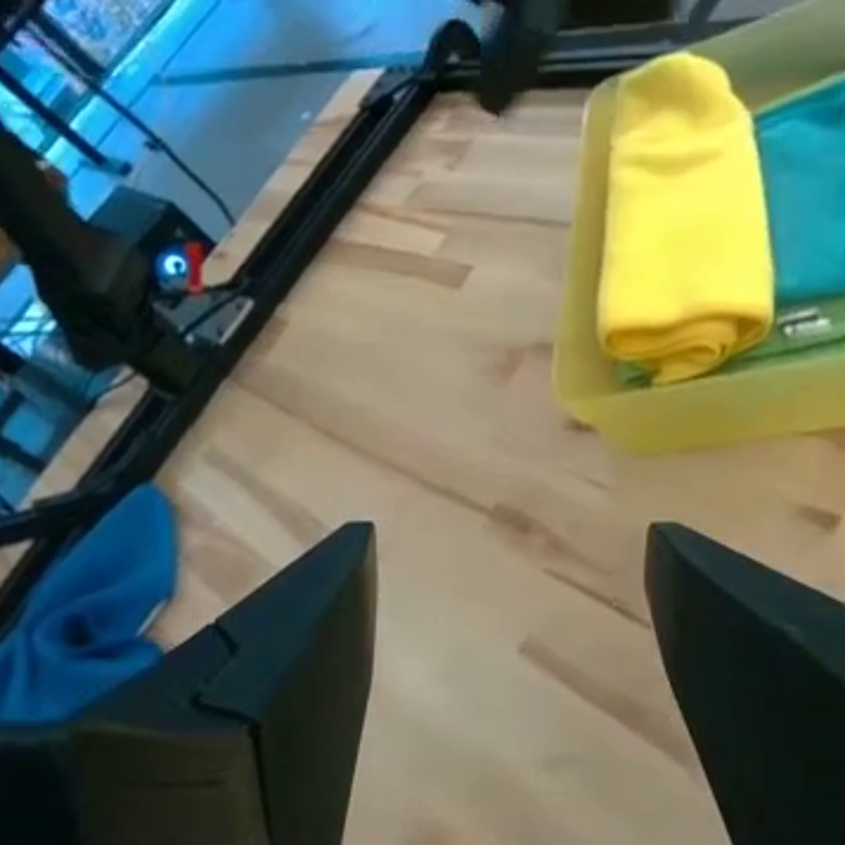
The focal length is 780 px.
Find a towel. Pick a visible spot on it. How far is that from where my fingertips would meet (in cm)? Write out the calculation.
Where the fingertips would meet: at (532, 556), depth: about 10.9 cm
Towel: at (685, 285), depth: about 38.7 cm
Forward = object depth - fingertip depth = 38.7 - 10.9 = 27.8 cm
Right of the fingertips: about 10.4 cm
Down from the fingertips: about -8.9 cm
Distance = sqrt(forward^2 + right^2 + down^2) = sqrt(27.8^2 + 10.4^2 + (-8.9)^2) = 31.0 cm
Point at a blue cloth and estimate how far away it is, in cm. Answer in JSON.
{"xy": [827, 131], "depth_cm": 43.2}
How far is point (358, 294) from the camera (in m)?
0.659
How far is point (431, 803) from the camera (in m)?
0.385
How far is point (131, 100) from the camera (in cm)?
391.6
